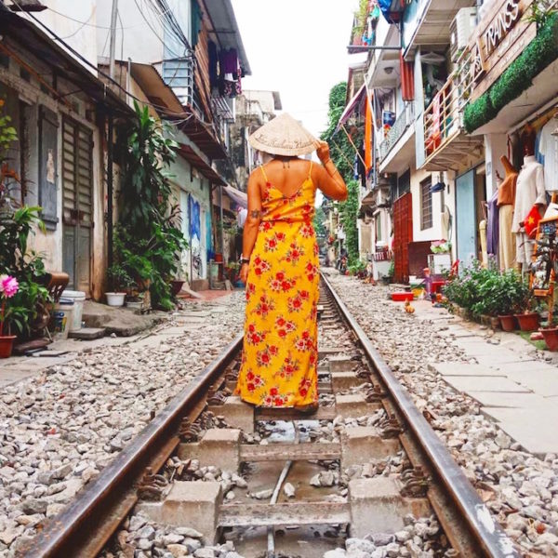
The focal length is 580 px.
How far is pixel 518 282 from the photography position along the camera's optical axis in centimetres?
745

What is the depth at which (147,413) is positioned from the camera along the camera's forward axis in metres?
3.91

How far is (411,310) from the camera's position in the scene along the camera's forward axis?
33.4 ft

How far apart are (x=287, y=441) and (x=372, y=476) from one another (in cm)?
83

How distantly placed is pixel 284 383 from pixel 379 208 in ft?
73.7

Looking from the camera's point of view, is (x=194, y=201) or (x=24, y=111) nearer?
(x=24, y=111)

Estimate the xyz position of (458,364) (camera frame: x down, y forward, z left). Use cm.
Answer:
(80, 544, -170)

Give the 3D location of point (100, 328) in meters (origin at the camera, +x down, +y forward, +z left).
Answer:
(0.68, 7.81, 2.42)

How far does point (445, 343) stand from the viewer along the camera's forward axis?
22.4 ft

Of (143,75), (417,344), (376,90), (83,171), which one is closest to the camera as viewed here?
(417,344)

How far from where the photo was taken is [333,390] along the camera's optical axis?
438 centimetres

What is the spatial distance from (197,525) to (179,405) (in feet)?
4.10

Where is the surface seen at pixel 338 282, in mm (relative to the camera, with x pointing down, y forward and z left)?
(135, 23844, -2486)

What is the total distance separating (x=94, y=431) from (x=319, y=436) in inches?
54.6

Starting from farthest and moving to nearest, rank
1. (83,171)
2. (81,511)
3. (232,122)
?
(232,122)
(83,171)
(81,511)

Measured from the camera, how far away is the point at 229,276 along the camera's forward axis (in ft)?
72.3

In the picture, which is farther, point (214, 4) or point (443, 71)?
point (214, 4)

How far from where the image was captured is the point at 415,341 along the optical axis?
276 inches

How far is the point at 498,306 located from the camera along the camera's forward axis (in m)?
7.52

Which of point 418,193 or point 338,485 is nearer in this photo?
point 338,485

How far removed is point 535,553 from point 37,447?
257 centimetres

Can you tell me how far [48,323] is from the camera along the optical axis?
280 inches

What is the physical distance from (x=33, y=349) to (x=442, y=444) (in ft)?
16.3
